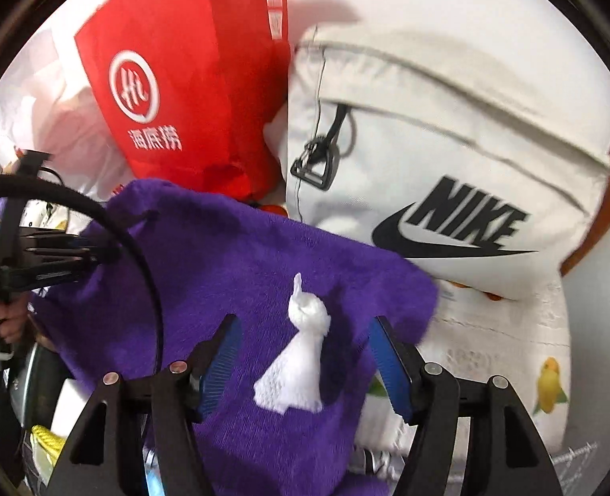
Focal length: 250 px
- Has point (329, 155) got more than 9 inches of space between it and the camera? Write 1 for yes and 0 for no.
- 0
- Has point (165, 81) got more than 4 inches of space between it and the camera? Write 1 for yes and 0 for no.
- 1
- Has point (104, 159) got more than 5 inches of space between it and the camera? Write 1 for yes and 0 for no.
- 1
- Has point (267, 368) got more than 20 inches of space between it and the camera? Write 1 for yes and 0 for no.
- 0
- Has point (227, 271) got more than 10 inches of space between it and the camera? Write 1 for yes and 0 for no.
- 0
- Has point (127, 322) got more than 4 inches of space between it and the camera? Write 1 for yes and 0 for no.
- 1
